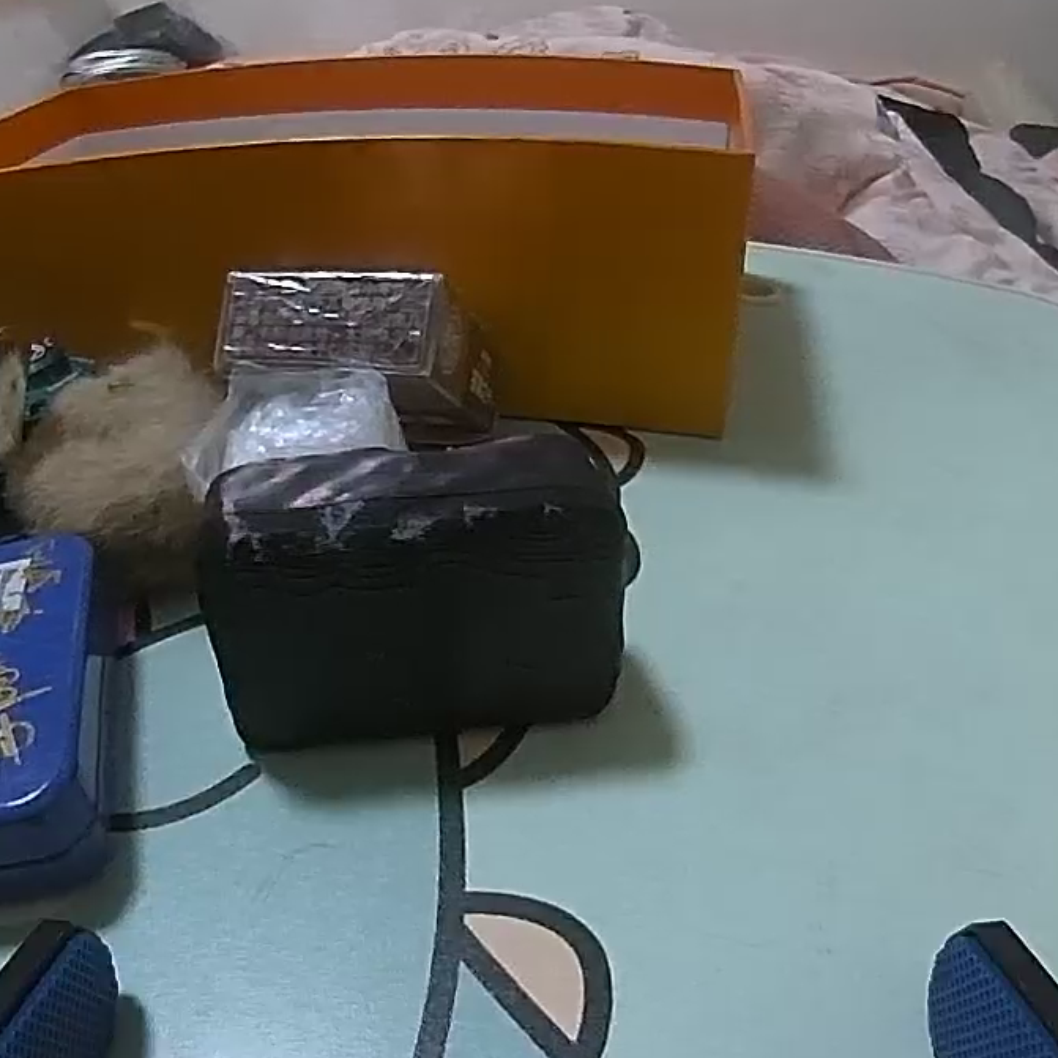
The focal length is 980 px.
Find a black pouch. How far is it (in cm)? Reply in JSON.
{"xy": [369, 592], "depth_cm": 12.6}
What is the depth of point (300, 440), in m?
0.146
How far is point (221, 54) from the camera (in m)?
1.293
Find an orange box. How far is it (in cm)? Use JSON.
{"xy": [581, 193], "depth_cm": 17.8}
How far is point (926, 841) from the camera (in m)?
0.129
